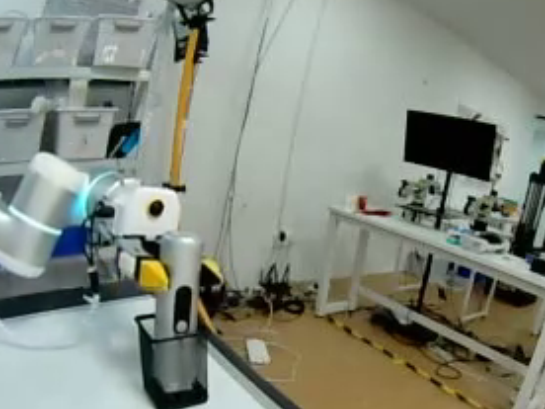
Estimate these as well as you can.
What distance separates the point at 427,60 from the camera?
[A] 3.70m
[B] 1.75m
[A]
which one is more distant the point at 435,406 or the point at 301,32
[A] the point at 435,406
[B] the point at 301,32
[B]
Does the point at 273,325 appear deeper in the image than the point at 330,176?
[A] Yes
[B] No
[B]
